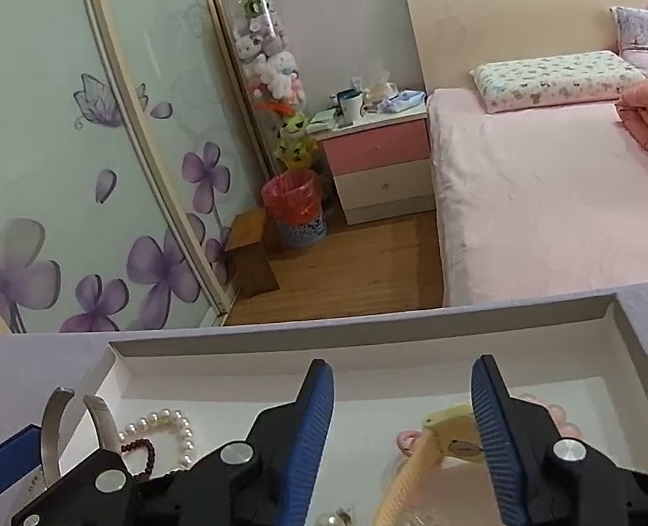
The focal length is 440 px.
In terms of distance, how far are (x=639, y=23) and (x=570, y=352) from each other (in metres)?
1.95

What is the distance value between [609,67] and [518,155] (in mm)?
743

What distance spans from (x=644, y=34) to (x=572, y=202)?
1258 millimetres

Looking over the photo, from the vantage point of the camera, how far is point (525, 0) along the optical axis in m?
1.49

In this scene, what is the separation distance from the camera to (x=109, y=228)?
1200 millimetres

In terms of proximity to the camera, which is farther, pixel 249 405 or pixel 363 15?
pixel 363 15

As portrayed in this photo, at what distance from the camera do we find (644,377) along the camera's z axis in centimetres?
14.5

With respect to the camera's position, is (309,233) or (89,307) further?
(309,233)

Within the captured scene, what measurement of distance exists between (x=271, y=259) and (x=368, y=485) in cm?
177.3

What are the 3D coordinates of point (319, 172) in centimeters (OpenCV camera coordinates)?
(-2.6, -42.0, 200.4)

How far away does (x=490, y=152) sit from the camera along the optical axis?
1.16 metres

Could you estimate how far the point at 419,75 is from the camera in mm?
1855

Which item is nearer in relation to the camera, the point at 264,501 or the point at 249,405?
the point at 264,501

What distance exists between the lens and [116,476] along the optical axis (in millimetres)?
72

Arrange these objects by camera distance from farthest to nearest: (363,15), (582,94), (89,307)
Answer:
(363,15) → (582,94) → (89,307)

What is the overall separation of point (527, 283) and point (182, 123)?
139.2 cm

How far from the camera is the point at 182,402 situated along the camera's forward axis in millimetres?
264

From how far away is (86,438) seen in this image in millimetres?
245

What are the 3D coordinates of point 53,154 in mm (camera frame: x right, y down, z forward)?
(-756, -284, 1000)

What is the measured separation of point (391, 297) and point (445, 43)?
1.14 m

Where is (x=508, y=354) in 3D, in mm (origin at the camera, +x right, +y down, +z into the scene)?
(93, 48, 206)

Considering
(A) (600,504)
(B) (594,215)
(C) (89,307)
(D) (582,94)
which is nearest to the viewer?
(A) (600,504)

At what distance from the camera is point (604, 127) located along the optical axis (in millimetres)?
1095
